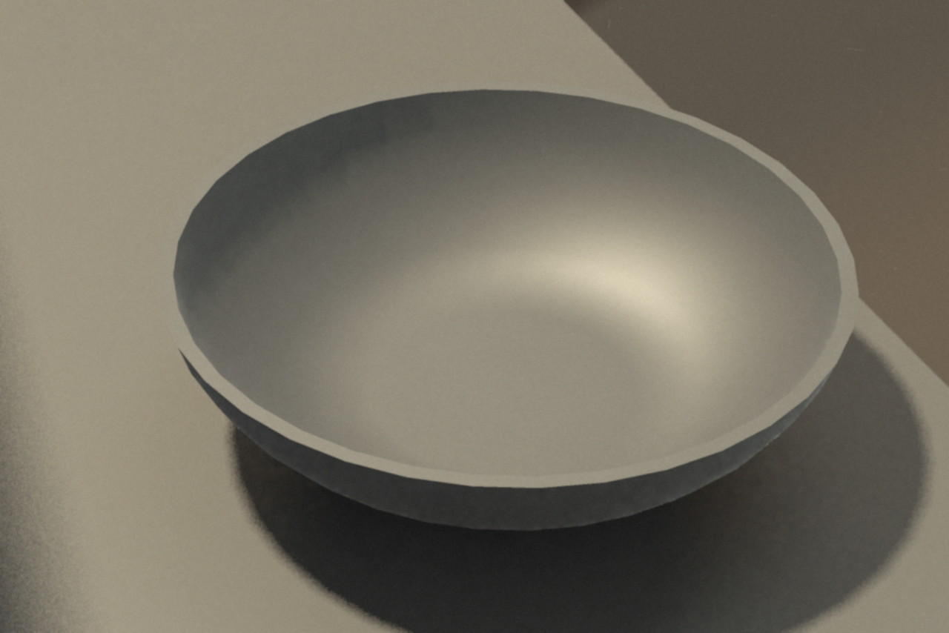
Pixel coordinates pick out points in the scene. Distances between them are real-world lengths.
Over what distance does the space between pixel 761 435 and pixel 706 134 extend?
0.090 metres

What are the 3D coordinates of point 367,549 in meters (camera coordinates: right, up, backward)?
(-0.019, -0.040, -0.559)

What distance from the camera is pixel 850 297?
569mm

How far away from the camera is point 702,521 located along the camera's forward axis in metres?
0.568

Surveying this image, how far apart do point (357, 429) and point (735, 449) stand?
0.077 meters

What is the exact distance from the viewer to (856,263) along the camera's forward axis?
2.192m

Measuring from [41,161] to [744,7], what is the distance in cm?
184.4

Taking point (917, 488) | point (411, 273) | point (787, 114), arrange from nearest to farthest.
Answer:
1. point (917, 488)
2. point (411, 273)
3. point (787, 114)

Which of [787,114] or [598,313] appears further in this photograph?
[787,114]

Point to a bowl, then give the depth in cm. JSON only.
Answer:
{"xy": [506, 300], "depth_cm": 61.3}

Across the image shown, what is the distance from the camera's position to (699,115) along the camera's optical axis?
7.673ft

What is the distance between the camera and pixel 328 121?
613mm

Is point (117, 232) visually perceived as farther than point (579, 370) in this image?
Yes

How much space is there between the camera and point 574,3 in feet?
8.079

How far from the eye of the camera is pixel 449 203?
0.622 meters

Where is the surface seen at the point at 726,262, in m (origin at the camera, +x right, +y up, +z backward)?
(0.047, 0.010, -0.606)

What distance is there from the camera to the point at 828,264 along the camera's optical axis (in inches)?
22.89

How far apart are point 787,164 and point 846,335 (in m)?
1.739
